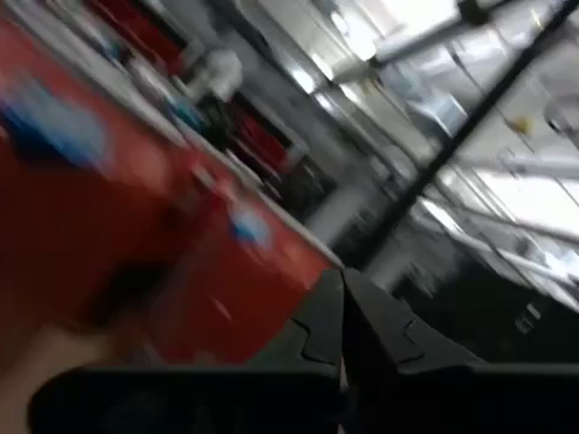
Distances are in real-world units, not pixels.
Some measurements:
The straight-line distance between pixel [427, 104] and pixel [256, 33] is 203 centimeters.
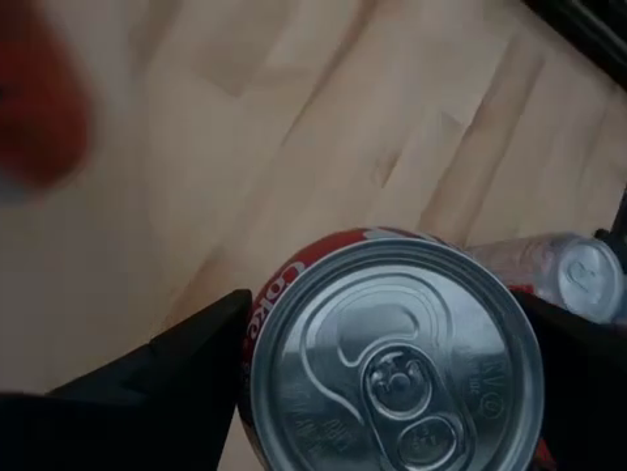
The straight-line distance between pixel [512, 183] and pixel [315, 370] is 38 centimeters.
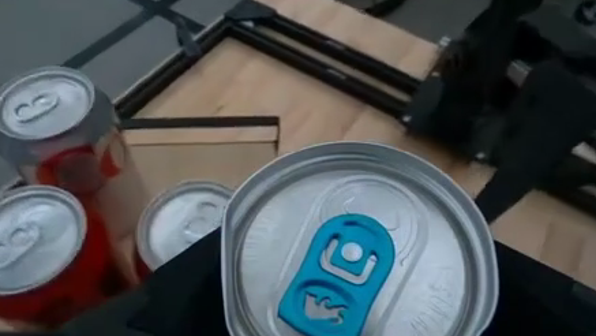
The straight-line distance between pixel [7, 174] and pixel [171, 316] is 170 centimeters.
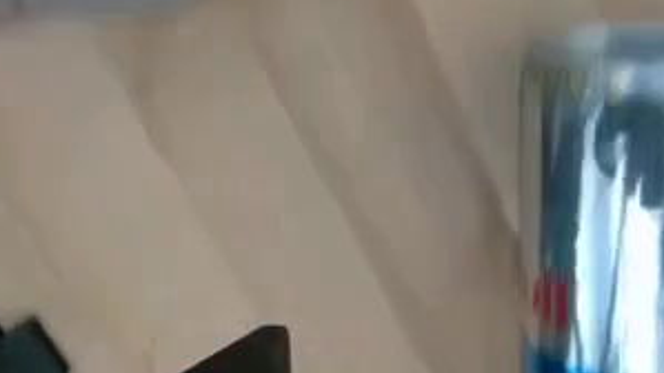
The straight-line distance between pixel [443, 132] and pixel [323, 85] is 4 centimeters.
